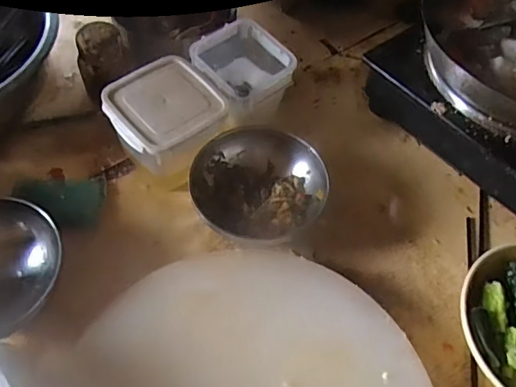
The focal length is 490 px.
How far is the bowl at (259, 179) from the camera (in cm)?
63.9
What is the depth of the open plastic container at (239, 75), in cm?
71.8
